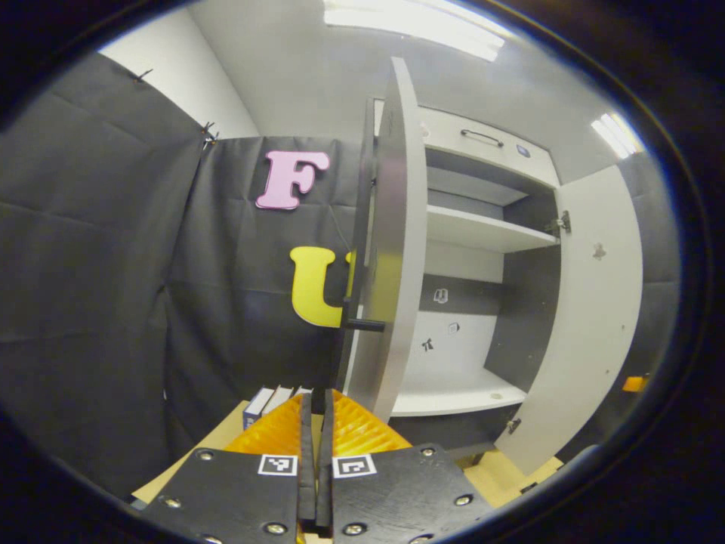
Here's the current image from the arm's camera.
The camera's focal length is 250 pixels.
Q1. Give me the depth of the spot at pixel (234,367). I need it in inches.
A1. 24.7 inches.

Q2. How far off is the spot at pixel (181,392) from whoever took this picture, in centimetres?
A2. 58.5 centimetres.

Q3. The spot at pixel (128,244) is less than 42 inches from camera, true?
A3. Yep.

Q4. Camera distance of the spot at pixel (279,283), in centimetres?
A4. 67.0 centimetres.

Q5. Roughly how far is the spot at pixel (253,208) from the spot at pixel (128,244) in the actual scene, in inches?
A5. 17.2 inches.

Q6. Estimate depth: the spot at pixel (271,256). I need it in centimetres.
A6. 67.2 centimetres.

